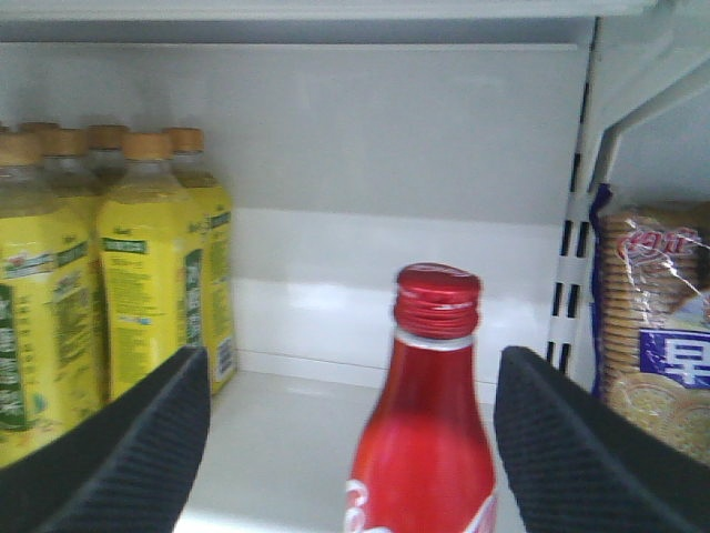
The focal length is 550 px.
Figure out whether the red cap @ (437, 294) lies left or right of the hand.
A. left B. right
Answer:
B
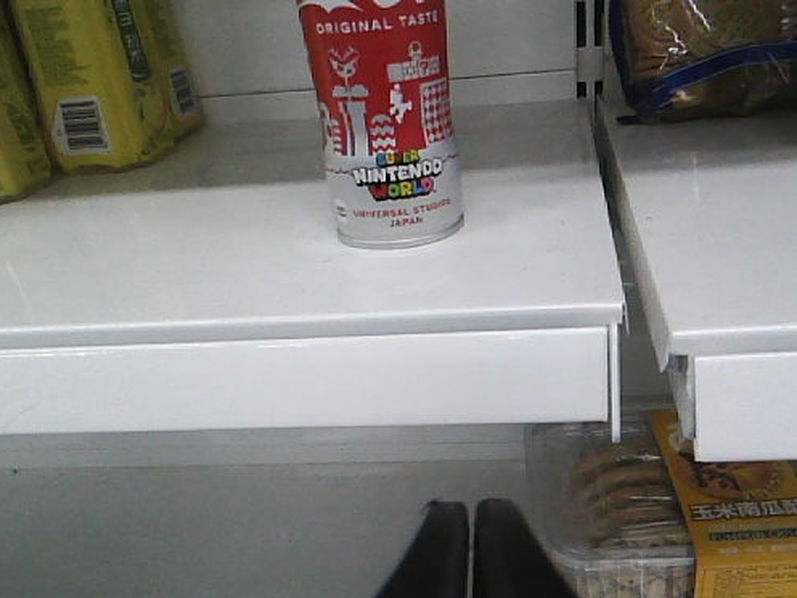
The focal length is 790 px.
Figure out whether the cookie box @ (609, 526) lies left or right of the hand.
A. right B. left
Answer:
A
